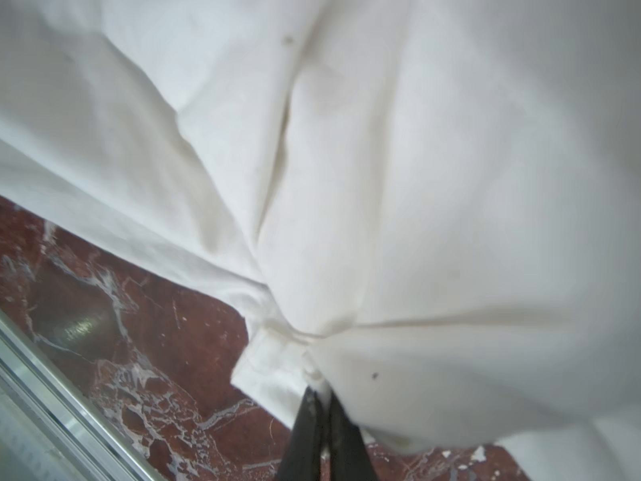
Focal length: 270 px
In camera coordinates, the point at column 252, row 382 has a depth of 102mm.
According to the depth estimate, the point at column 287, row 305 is 102mm from the camera.
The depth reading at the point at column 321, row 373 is 93mm.
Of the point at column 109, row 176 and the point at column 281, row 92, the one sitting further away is the point at column 109, row 176.
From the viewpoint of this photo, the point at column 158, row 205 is 115mm away.
